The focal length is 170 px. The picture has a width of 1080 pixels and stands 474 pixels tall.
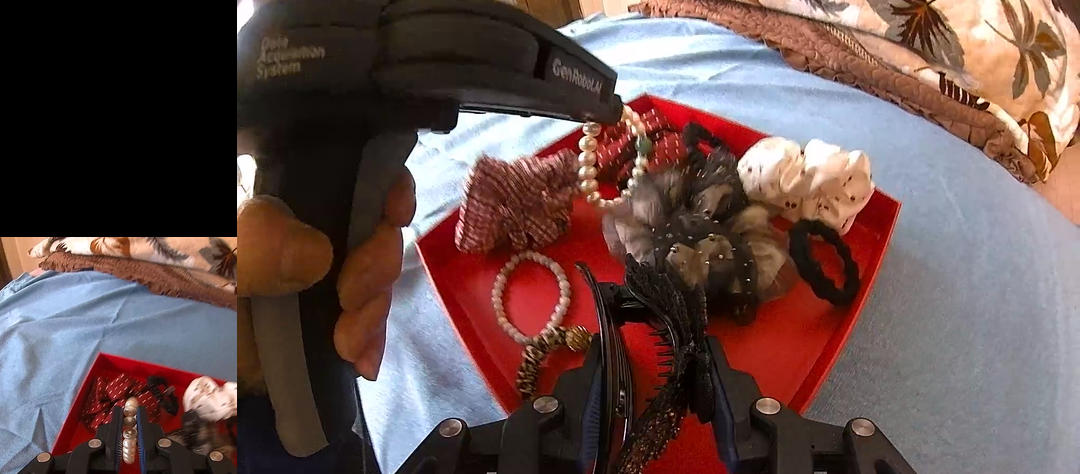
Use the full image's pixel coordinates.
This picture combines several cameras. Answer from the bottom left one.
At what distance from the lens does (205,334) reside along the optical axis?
30.4 cm

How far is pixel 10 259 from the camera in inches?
29.26

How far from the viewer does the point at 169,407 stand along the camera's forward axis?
18.0cm

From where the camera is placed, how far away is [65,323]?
324mm

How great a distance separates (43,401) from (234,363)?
0.326 meters

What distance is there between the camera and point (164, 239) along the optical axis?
1.068ft

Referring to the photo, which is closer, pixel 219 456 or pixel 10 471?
pixel 219 456

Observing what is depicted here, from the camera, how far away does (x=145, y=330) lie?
12.15 inches

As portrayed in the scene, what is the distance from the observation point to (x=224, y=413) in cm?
13.8

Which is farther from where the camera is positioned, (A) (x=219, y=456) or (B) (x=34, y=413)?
(B) (x=34, y=413)

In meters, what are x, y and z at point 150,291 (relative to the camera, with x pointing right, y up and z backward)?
(0.080, 0.170, -0.415)

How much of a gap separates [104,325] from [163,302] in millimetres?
166

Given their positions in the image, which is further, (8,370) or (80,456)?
(8,370)

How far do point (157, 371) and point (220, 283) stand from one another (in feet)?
1.066

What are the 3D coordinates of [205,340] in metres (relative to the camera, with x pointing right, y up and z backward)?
(0.167, 0.031, -0.292)

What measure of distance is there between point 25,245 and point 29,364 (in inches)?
36.80

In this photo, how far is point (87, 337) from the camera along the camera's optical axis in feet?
0.978
